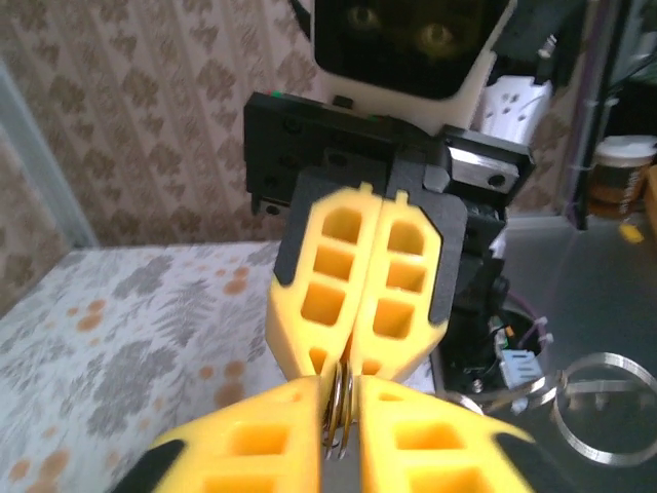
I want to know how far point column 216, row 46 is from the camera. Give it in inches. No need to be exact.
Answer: The depth is 26in.
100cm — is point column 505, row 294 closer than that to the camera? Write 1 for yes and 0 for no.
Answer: 1
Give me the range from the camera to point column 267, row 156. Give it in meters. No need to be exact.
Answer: Maybe 0.14m.
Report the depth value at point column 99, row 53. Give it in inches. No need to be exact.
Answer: The depth is 26in.
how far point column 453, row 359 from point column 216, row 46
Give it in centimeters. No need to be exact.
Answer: Around 60cm.
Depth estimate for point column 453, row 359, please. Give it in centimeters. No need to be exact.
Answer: 51cm or so.
